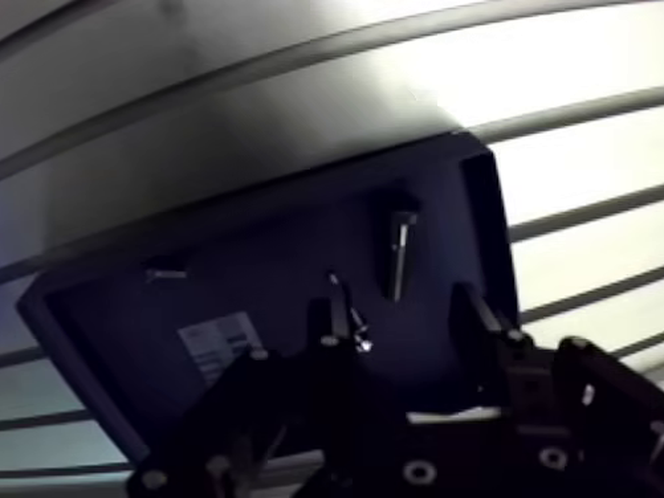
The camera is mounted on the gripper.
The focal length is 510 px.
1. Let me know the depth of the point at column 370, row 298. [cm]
22.8 centimetres
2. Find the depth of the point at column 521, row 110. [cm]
19.8 centimetres
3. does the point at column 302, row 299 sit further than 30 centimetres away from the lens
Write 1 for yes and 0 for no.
0
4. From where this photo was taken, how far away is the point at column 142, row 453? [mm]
241 millimetres
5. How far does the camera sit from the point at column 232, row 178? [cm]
20.6 centimetres
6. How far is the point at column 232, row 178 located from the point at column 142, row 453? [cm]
15.4 centimetres
